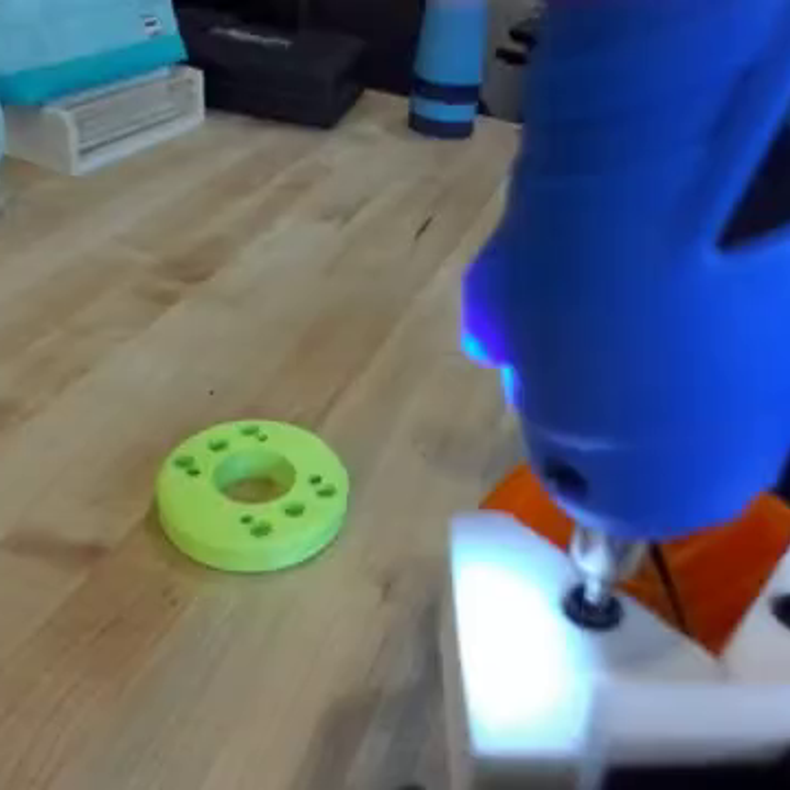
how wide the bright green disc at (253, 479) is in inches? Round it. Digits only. 3
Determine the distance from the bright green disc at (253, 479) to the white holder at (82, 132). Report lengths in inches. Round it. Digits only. 17
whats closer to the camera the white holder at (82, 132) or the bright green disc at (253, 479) bright green disc
